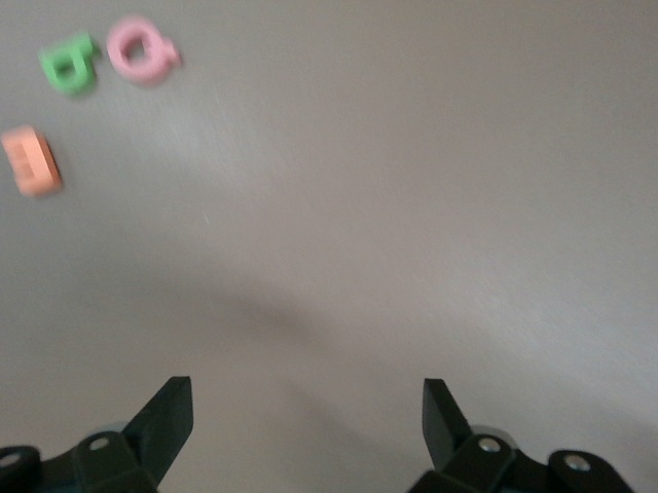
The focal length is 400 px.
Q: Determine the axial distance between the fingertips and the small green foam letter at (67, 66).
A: around 3.3 inches
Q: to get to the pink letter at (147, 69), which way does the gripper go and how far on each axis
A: 3.8 inches to the left, then 6.4 inches up, then 3.1 inches forward
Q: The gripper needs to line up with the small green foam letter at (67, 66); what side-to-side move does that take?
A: 5.8 inches to the left
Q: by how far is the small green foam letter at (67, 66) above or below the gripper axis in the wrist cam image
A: 6.5 inches up
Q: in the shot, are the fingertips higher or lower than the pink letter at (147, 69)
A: lower
